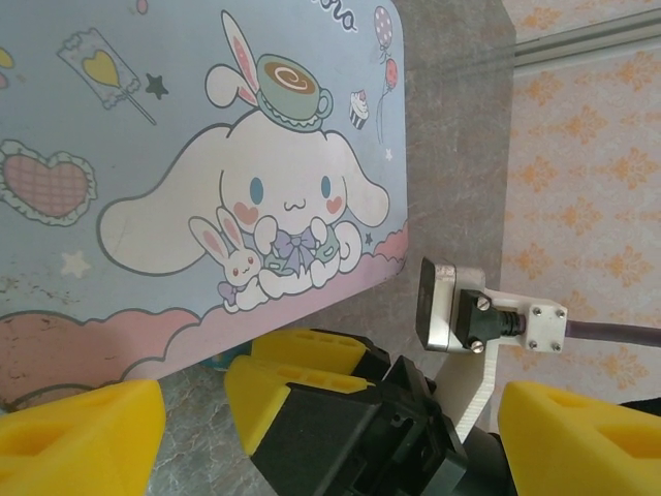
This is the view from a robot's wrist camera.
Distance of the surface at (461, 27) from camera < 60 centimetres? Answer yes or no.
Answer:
yes
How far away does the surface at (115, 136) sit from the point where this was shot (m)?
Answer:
0.093 metres or so.
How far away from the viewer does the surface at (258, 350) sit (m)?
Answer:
Roughly 0.221 metres.
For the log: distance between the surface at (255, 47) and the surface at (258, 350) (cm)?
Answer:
Close to 15.3 centimetres.
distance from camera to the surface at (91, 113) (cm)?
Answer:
It's about 8.9 centimetres away.
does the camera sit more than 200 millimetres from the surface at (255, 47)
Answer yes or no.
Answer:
no
